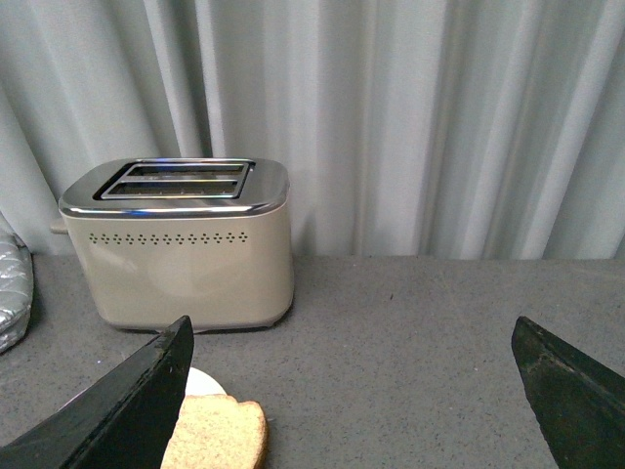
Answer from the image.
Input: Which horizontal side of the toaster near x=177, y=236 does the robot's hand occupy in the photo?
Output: Right
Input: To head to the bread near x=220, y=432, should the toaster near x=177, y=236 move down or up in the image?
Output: Down
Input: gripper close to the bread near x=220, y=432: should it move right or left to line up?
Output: Left
